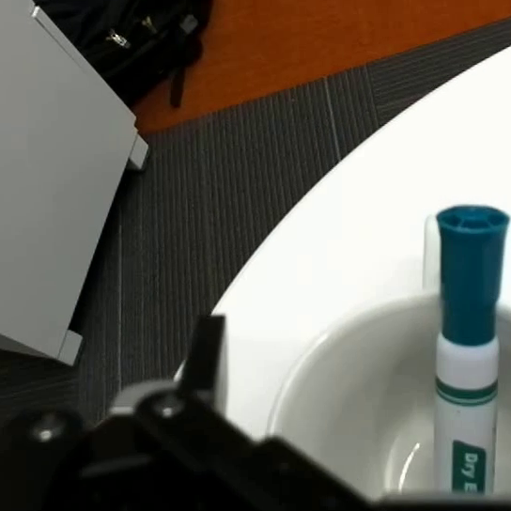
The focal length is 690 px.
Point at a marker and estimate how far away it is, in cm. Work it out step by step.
Pixel: (473, 225)
Edge pixels: (435, 349), (497, 350)
Size in pixels = sqrt((497 - 435)^2 + (350 - 349)^2) = 62 px
Real size ≈ 1.6 cm
Depth = focal length * real size / size in pixels = 690 * 1.6 / 62 = 17.8 cm
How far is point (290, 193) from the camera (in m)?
1.169
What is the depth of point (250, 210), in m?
1.181
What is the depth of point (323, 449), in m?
0.205
